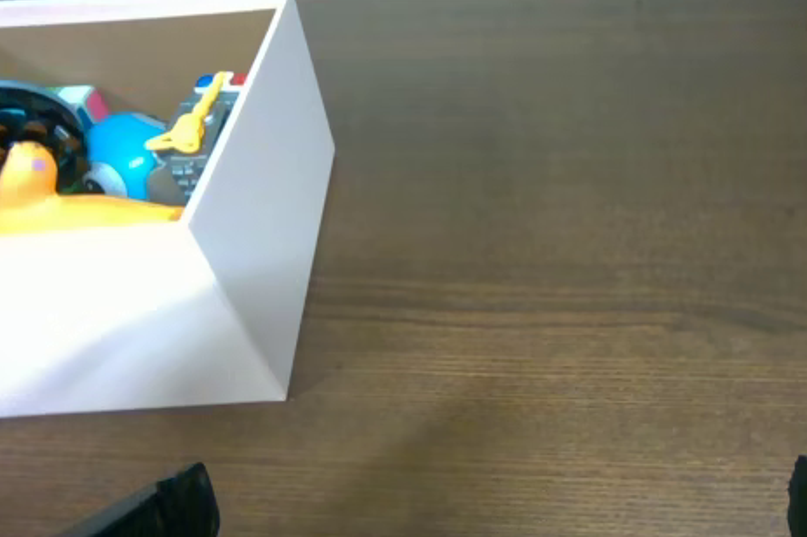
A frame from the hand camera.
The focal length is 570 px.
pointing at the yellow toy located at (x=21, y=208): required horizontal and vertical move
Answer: 0.197 m left / 0.004 m up
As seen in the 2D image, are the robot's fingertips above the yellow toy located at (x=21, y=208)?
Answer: no
